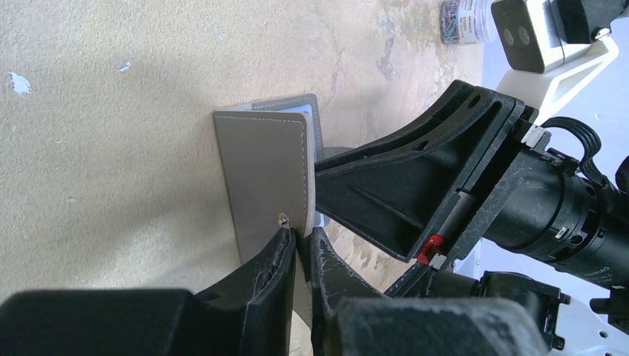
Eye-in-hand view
Camera-wise, the surface at x=291, y=182 or the surface at x=447, y=193, which is closer?
The surface at x=291, y=182.
In this picture, how far from the camera is the surface at x=305, y=249? No need to be exact.
13 cm.
What's the distance from my viewpoint to the surface at x=446, y=223? No need to be exact.
18 cm.
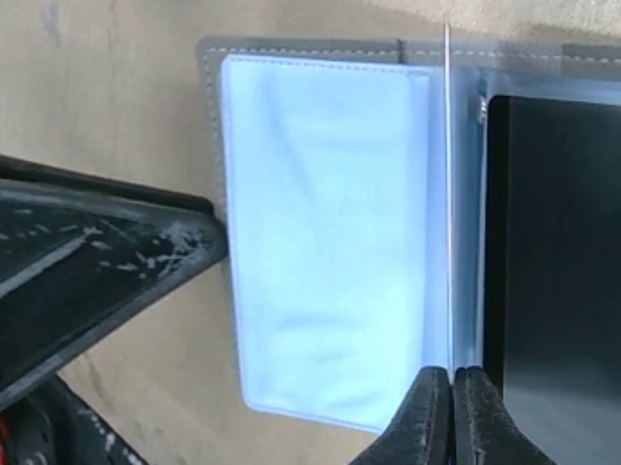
Camera-wise, the surface at x=482, y=22 or the surface at x=136, y=451, which is closer?
The surface at x=482, y=22.
In this picture, how far from the camera is the surface at x=339, y=17? No need to be exact.
21 cm.
What's the distance from my viewpoint to the surface at x=357, y=118? No need to be exact.
18 cm.
